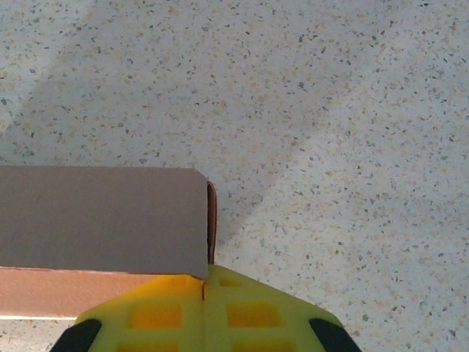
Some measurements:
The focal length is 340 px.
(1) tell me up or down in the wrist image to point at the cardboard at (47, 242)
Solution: up
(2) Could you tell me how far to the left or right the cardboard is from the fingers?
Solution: left: 0.040 meters
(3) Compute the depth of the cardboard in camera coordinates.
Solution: 0.085 meters
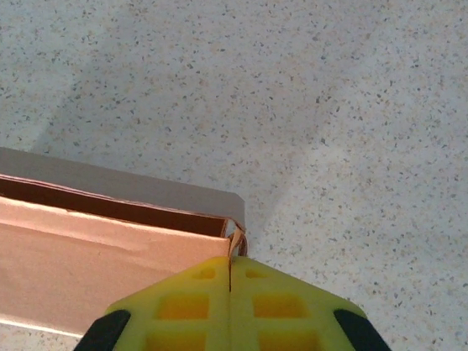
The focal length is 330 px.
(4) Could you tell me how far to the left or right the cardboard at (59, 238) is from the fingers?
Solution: left: 0.054 meters
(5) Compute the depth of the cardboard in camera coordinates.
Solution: 0.103 meters
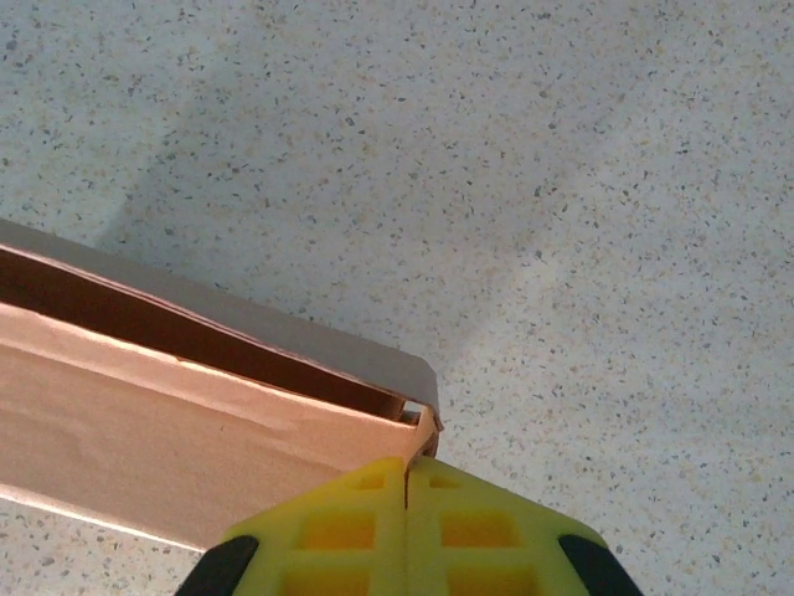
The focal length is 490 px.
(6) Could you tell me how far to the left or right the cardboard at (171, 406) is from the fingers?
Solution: left: 0.051 meters
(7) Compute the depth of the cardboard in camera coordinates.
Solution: 0.104 meters
